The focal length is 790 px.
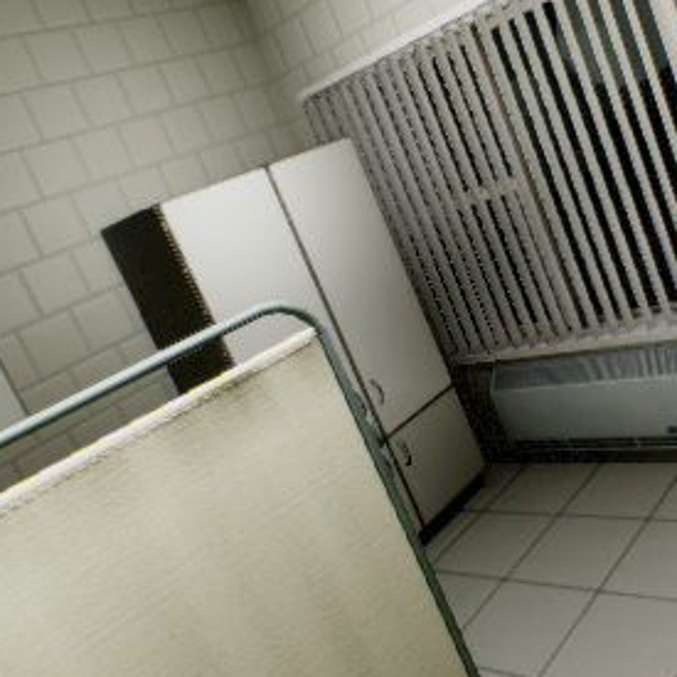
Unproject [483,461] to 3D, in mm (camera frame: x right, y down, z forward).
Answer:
(858, 695, 4490)

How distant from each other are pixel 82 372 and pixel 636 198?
272 cm

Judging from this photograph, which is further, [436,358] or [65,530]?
[436,358]

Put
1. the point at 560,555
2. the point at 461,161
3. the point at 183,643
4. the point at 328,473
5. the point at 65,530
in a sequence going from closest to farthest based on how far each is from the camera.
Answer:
1. the point at 65,530
2. the point at 183,643
3. the point at 328,473
4. the point at 560,555
5. the point at 461,161

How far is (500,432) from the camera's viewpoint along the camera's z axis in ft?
15.2

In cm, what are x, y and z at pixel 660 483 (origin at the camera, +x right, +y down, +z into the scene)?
(158, 70, 370)

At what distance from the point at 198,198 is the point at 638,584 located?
2.46 metres

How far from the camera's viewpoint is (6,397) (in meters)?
3.14

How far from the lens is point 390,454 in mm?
4062

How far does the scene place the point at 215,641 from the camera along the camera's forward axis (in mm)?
1493

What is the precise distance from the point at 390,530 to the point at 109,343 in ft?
8.47

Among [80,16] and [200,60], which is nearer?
[80,16]

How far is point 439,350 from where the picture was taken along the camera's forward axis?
4.37 meters

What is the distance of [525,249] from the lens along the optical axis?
3753mm

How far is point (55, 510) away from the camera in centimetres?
137

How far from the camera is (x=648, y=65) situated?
300cm

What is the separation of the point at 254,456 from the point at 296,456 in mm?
87

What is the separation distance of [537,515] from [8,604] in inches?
121

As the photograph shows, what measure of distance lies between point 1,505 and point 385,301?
2970 millimetres

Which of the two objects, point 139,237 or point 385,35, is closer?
point 139,237

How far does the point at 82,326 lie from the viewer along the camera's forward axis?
12.7ft

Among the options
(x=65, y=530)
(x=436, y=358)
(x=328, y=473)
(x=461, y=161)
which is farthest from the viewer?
(x=436, y=358)

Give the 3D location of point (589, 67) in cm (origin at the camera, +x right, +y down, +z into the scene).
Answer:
(117, -125, 344)
